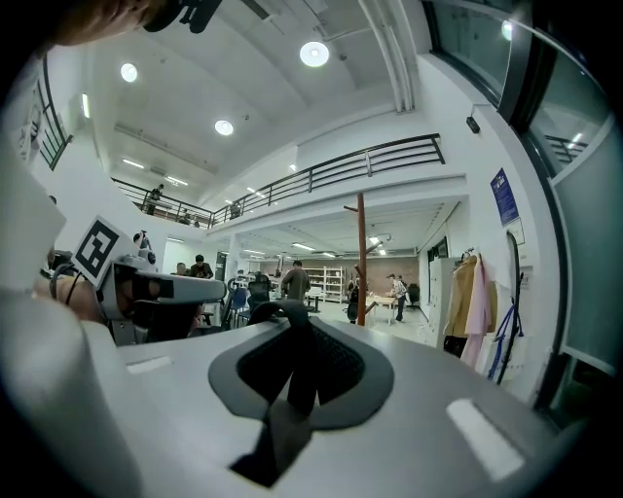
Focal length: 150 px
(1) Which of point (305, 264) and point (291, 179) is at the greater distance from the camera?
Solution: I'd go with point (305, 264).
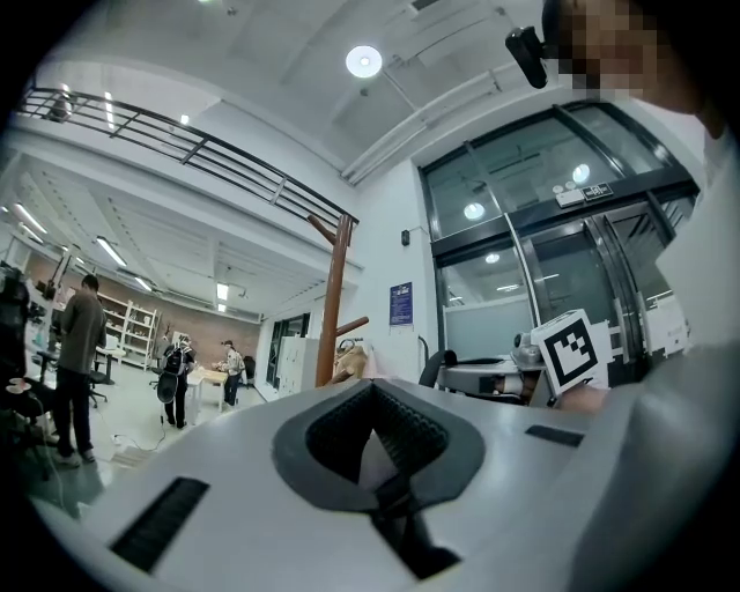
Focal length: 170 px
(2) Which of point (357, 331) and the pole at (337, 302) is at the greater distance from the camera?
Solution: I'd go with point (357, 331).
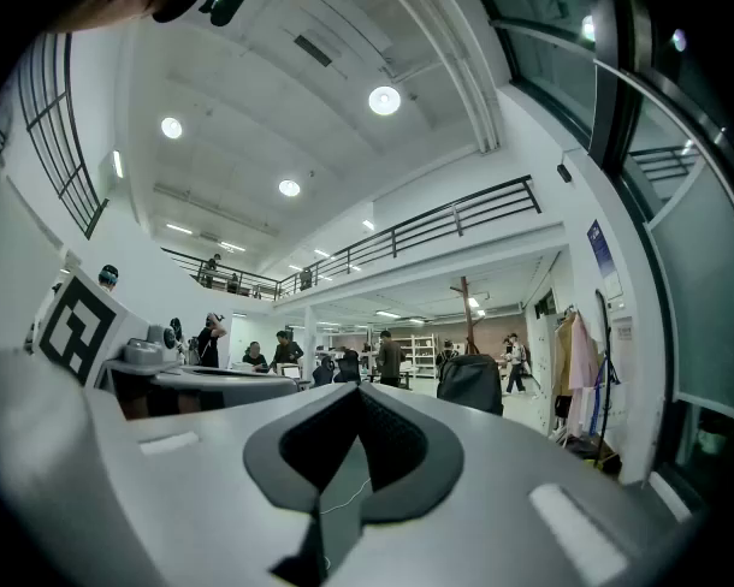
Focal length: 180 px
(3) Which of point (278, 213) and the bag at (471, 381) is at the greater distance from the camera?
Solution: I'd go with point (278, 213).
